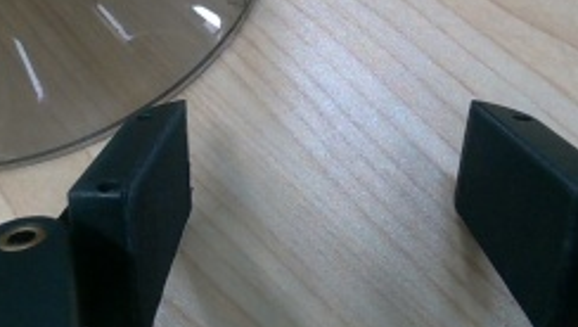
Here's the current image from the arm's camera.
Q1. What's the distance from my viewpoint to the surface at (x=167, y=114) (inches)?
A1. Around 3.5 inches.

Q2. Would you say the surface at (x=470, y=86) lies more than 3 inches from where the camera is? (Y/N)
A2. Y

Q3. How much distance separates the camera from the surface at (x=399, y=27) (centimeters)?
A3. Roughly 13.1 centimeters.

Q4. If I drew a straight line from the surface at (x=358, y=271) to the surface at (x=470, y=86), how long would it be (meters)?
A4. It's about 0.052 meters.

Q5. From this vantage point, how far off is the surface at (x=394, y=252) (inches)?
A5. The surface at (x=394, y=252) sits about 4.2 inches away.

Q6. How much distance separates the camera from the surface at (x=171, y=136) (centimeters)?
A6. The camera is 8.5 centimeters from the surface at (x=171, y=136).

